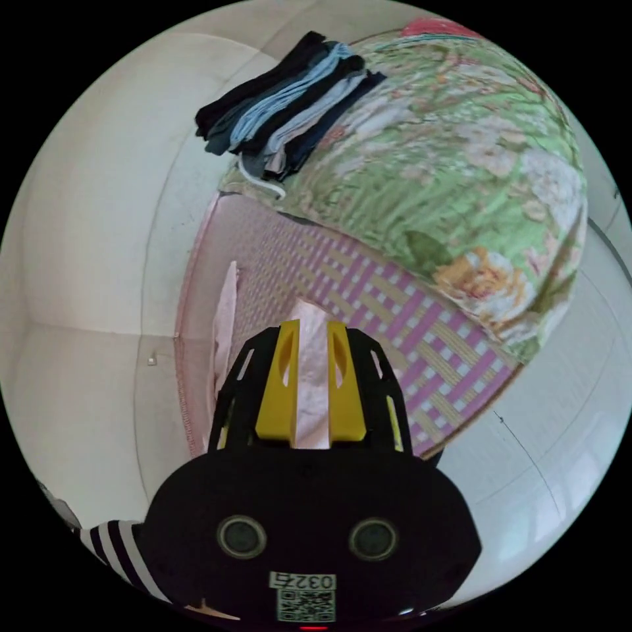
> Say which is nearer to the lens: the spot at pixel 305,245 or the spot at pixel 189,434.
The spot at pixel 305,245 is in front.
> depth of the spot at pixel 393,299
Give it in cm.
The spot at pixel 393,299 sits about 23.2 cm away.
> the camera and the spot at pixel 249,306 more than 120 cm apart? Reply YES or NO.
NO
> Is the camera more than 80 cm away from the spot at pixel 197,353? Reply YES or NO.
YES
